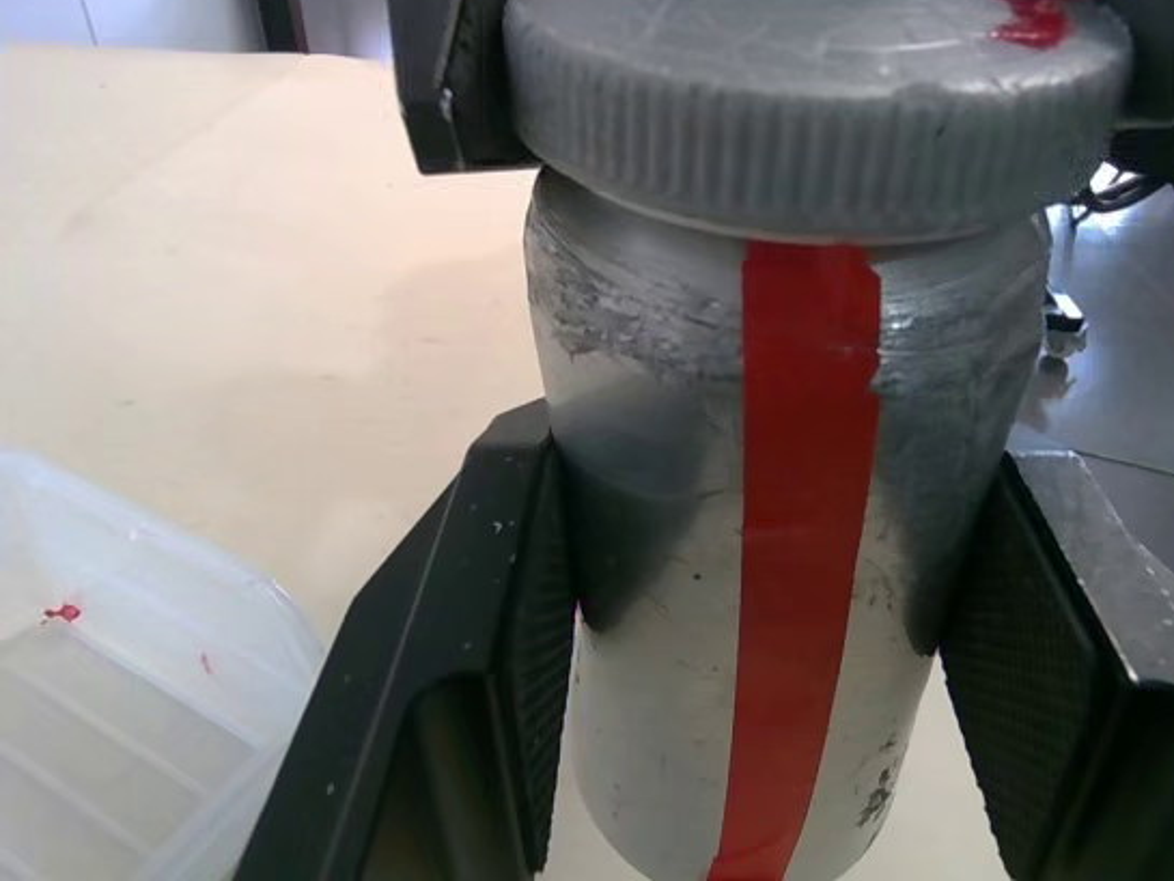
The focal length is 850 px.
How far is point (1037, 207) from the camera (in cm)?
5.7
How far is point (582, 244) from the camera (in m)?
0.063
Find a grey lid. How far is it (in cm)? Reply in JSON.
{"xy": [772, 63], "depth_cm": 5.4}
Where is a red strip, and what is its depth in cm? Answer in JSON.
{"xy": [811, 298], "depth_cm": 5.7}
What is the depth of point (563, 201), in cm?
6.4
